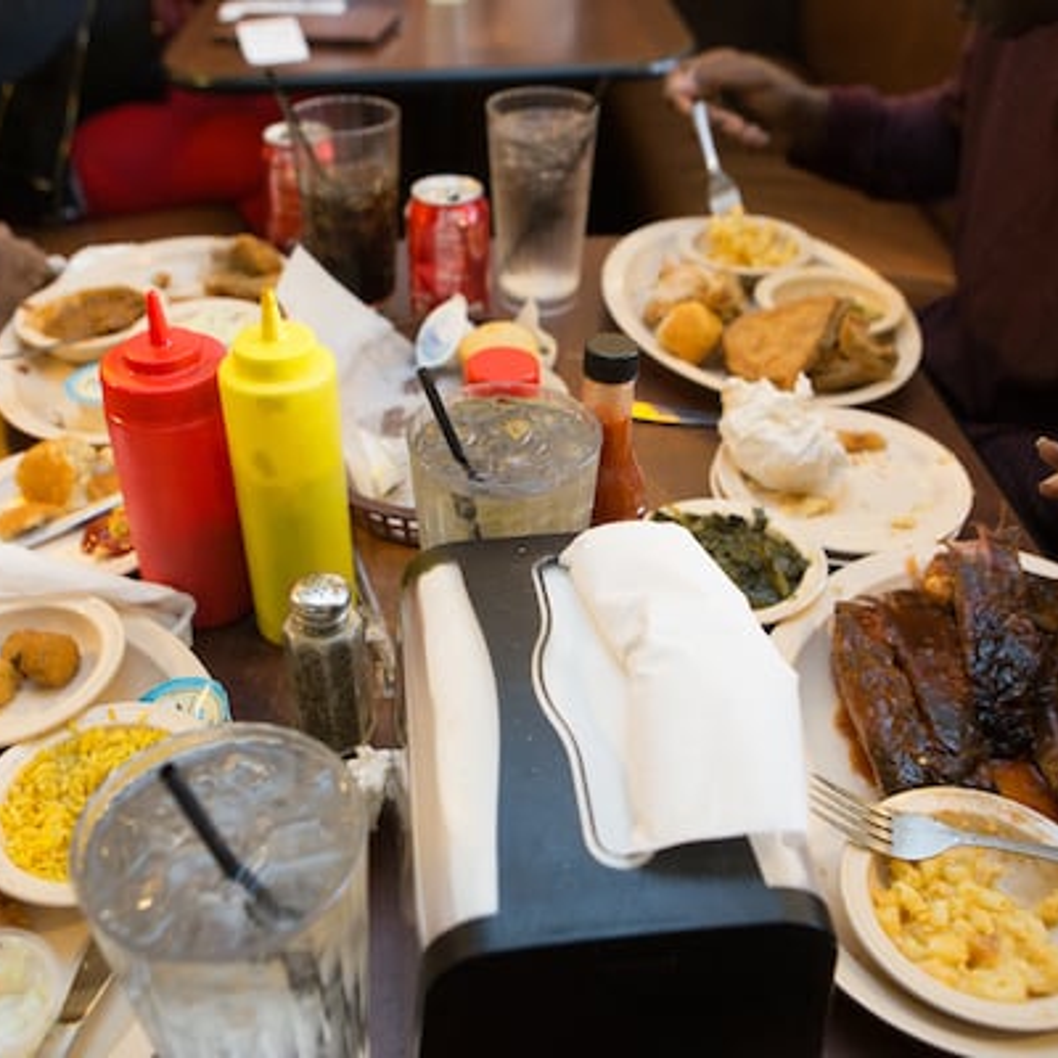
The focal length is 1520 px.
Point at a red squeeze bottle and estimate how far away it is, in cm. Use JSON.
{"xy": [175, 464], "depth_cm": 76.6}
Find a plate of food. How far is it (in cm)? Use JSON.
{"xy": [763, 334], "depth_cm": 107.2}
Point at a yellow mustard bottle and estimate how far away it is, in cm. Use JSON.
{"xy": [286, 461], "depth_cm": 74.6}
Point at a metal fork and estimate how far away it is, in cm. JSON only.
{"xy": [942, 839], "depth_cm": 68.0}
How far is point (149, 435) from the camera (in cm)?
75.5
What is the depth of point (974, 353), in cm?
126.2
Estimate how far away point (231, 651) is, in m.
0.81
